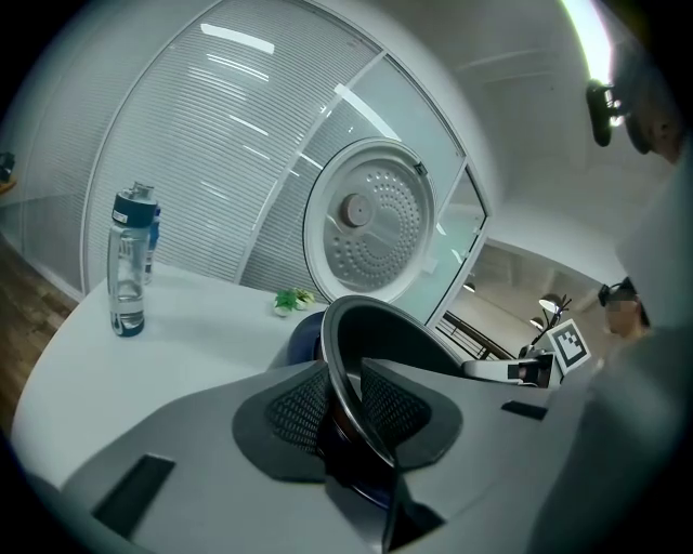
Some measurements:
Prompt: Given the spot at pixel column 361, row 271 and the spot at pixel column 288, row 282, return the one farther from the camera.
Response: I'd go with the spot at pixel column 288, row 282.

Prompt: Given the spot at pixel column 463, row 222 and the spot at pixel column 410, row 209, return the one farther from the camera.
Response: I'd go with the spot at pixel column 463, row 222.

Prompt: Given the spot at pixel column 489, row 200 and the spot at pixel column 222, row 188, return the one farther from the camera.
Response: I'd go with the spot at pixel column 489, row 200.

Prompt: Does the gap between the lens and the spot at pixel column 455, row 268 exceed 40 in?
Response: yes

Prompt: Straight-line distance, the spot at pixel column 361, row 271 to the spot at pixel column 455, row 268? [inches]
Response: I'd say 78.3 in.

